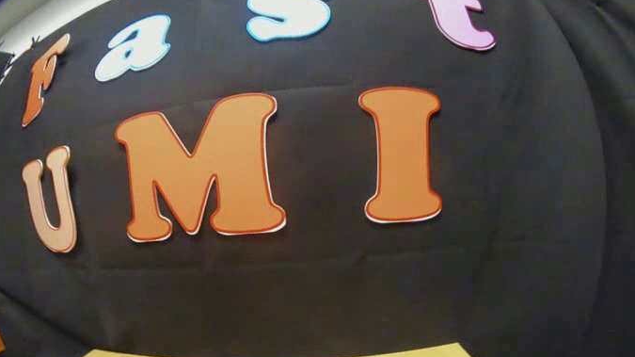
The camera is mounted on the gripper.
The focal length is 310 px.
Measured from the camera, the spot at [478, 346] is 0.617 m away.
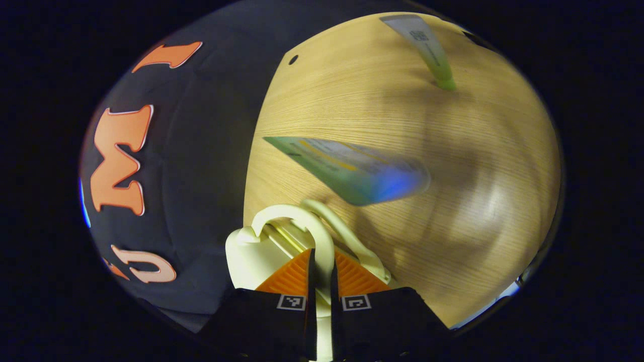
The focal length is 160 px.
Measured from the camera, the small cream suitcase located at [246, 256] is 0.167 m away.
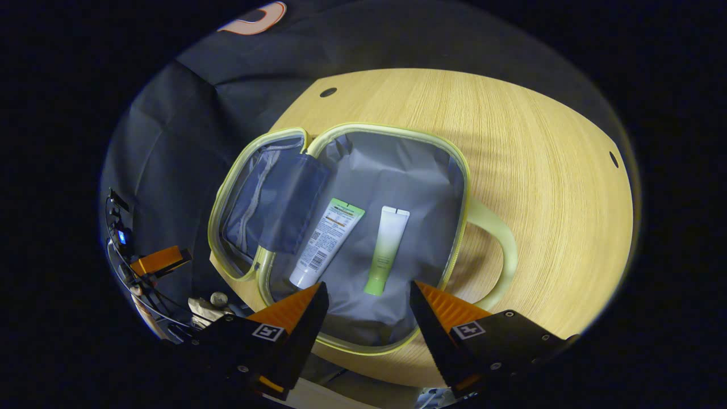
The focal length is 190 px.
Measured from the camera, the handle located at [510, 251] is 0.132 m away.
